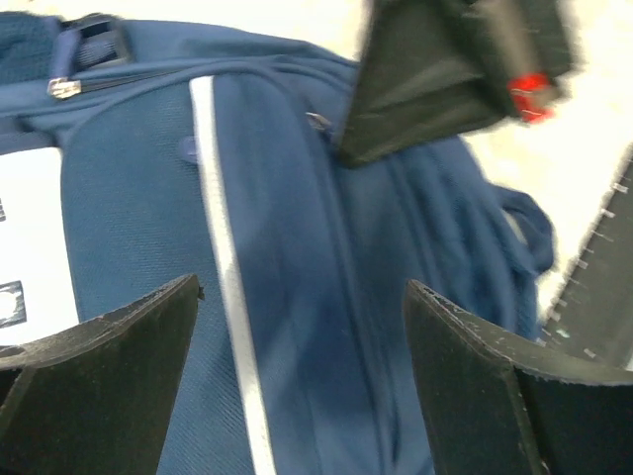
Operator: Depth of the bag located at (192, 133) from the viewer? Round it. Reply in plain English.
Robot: Roughly 20 cm.
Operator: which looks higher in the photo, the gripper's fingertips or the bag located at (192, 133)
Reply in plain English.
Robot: In the photo, the bag located at (192, 133) appears higher than the gripper's fingertips.
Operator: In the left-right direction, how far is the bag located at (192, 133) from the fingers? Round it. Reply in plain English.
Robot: Best guess: 6 cm to the left.
